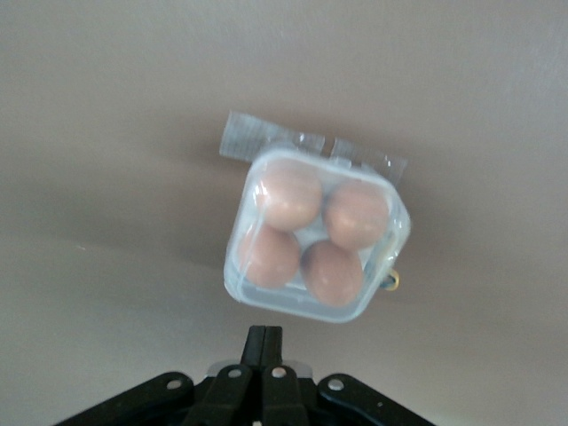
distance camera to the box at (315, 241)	9.4 in
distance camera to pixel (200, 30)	8.1 in
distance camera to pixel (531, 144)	9.7 in
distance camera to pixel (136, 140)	9.1 in
